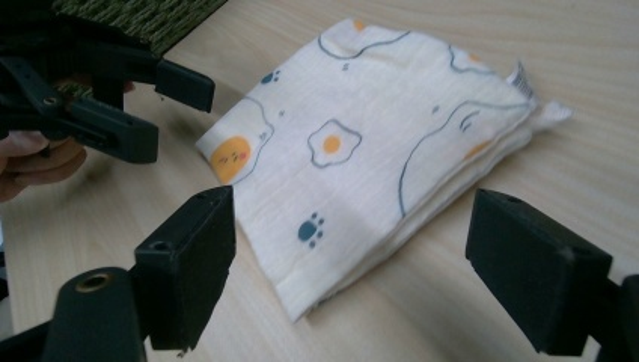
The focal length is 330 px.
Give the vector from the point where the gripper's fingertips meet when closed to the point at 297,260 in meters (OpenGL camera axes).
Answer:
(-0.019, -0.031, -0.044)

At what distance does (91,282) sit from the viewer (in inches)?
2.39

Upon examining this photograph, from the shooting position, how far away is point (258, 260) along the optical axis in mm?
165

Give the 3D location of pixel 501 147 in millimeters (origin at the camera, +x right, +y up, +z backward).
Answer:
(82, 15, -147)

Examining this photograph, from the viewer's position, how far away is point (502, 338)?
5.01 inches

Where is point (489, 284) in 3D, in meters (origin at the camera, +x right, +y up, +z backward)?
(0.045, -0.028, -0.087)

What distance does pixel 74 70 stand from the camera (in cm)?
20.5

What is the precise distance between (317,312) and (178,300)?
0.343 feet

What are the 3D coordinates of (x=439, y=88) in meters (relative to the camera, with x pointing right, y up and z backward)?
(0.061, 0.047, -0.165)

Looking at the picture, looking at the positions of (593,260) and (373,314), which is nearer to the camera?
(593,260)

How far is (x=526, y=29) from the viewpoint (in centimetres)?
19.6

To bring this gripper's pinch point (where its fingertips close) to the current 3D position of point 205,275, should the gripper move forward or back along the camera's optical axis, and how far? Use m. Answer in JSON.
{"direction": "back", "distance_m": 0.038}

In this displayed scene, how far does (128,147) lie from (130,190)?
0.352 feet

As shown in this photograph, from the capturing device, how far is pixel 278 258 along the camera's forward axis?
0.161 m

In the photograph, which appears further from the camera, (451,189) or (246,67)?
(246,67)

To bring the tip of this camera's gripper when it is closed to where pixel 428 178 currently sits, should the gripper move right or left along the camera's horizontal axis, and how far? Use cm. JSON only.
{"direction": "right", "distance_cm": 4.0}

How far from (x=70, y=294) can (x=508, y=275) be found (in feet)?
0.303

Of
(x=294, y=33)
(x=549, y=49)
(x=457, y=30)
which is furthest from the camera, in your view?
(x=294, y=33)

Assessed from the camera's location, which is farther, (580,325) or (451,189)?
(451,189)

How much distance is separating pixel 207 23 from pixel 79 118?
0.745 ft

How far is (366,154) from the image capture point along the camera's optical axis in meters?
0.170

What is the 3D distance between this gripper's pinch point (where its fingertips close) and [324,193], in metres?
0.058

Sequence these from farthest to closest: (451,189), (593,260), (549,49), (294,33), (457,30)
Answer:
1. (294,33)
2. (457,30)
3. (549,49)
4. (451,189)
5. (593,260)

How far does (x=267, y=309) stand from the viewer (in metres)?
0.166

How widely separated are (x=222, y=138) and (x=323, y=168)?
0.087 m

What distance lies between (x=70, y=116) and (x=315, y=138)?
0.406 ft

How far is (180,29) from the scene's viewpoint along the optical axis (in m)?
0.336
